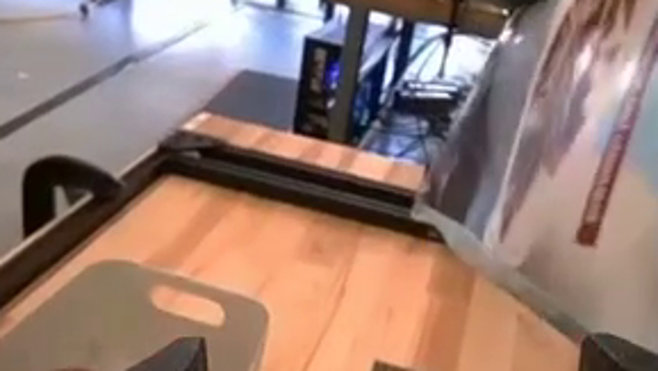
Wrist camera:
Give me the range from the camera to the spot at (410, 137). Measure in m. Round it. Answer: Around 2.98 metres
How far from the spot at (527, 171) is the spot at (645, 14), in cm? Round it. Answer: Around 7 centimetres
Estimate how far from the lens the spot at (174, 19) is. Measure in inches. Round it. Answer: Around 181 inches
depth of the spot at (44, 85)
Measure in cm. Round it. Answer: Around 336 centimetres
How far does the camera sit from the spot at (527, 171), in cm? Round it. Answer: Around 27 centimetres
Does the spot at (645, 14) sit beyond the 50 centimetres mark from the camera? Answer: No
